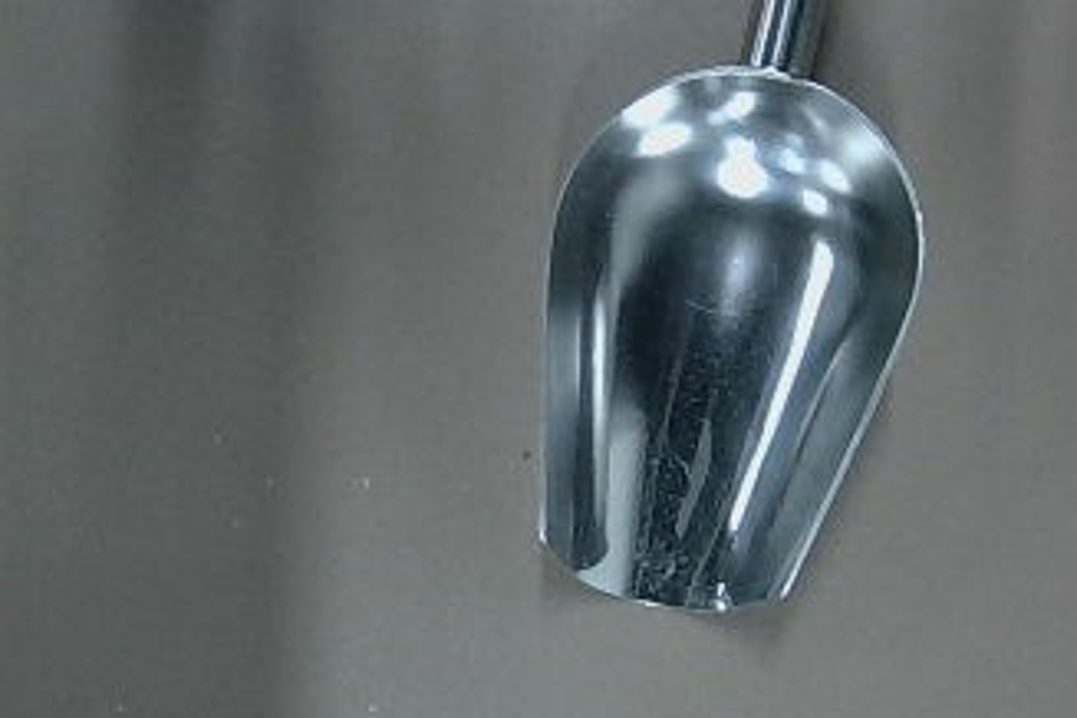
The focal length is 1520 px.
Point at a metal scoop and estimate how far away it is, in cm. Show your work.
Position in the image: (729, 340)
Edge pixels: (604, 126), (906, 176)
Size in pixels = √((906 - 604)² + (176 - 126)²) = 306 px
Physical size ≈ 8.0 cm
Distance from the camera = focal length × physical size / size in pixels = 1520 × 8.0 / 306 = 39.7 cm
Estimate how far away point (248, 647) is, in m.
0.431
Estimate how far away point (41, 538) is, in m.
0.429
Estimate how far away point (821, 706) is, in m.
0.436
